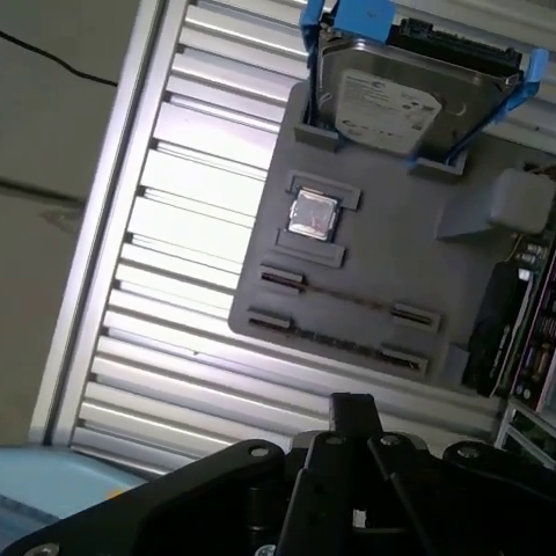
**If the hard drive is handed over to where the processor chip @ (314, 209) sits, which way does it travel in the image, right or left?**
Left

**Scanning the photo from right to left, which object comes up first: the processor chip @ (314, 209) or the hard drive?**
The hard drive

